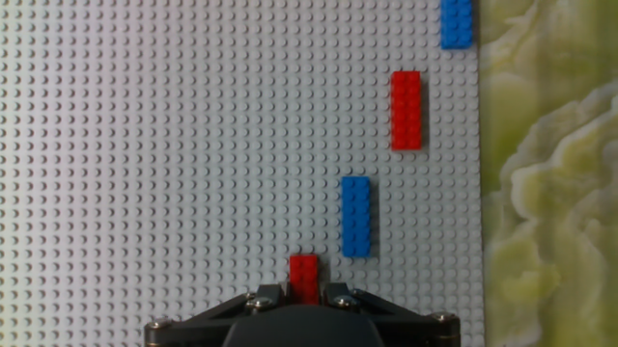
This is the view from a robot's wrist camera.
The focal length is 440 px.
Hey, quick question: would the red block located at (404, 78) be too wide for the gripper if the fingers open to 30 mm? Return a boolean.
False

To head to the blue block located at (354, 184), should the red block located at (404, 78) move down or up in the image?
Down

Compared to the grey studded baseplate located at (194, 110), does the red block located at (404, 78) lie to the left or the right in this wrist-camera image?
Right

right or left: where does the grey studded baseplate located at (194, 110) have to go to get to the blue block located at (354, 184)?
Right

In the frame, which way do you look from the blue block located at (354, 184) to find the grey studded baseplate located at (194, 110): down or up?
Up

Check this for me: is the blue block located at (354, 184) narrower than 34 mm? Return a boolean.
True

